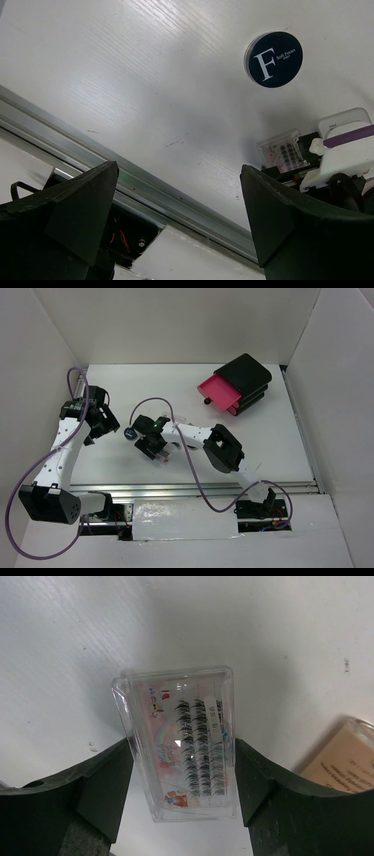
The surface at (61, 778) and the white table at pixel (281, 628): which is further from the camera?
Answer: The white table at pixel (281, 628), I'd say.
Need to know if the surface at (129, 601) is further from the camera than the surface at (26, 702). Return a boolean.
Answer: False
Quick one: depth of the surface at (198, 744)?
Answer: I'd say 5.6 inches.
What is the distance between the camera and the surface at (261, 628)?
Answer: The surface at (261, 628) sits about 4.3 inches away.
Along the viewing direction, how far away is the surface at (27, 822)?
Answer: Depth: 2.2 inches.
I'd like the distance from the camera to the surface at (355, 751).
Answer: Approximately 4.7 inches.
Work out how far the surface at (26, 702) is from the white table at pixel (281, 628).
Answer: 5.8 inches or so.
